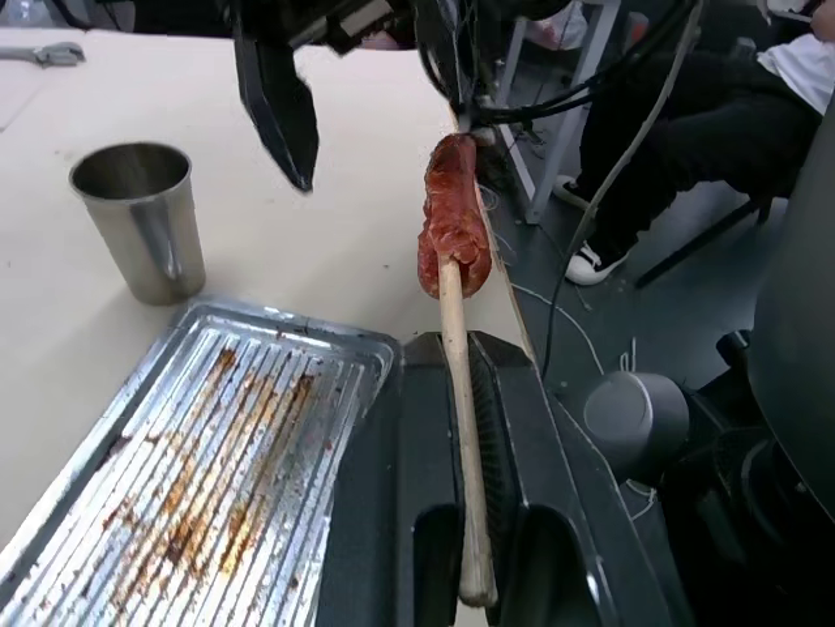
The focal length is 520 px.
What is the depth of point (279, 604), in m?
0.23
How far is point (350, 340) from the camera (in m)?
0.33
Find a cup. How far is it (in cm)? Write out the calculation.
Pixel: (138, 218)
Edge pixels: (114, 145), (197, 292)
Size in pixels = sqrt((197 - 114)^2 + (292 - 145)^2) = 169 px
True size: about 10.6 cm
Distance = focal length * true size / size in pixels = 520 * 10.6 / 169 = 32.6 cm
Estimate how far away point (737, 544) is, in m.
0.36
